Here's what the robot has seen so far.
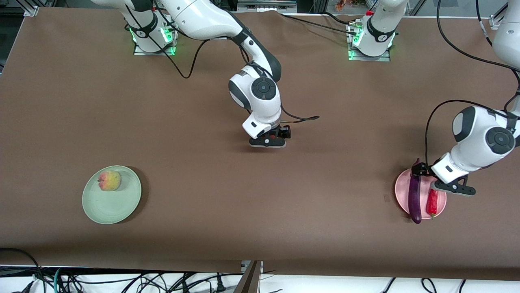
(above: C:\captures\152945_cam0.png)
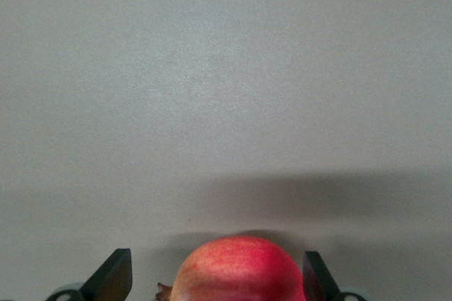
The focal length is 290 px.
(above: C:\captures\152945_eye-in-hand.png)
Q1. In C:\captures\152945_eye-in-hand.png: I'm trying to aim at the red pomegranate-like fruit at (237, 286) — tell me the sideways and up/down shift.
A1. 0.4 inches right / 0.4 inches down

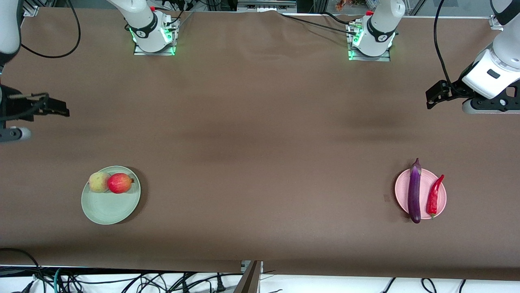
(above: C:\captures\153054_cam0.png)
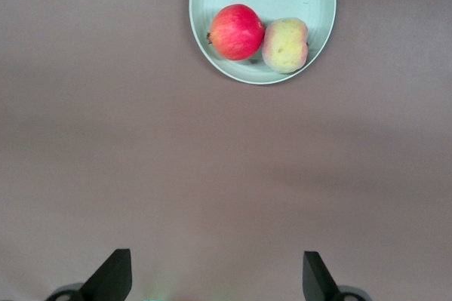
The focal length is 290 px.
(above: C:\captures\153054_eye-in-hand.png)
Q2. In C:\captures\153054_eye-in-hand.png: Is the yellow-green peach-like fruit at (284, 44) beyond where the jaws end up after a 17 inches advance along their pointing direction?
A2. No

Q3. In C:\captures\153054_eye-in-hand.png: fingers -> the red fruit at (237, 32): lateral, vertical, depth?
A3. 0.4 inches right / 7.9 inches up / 10.9 inches forward

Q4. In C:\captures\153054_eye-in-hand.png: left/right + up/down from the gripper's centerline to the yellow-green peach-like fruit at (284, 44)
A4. 3.1 inches right / 7.2 inches up

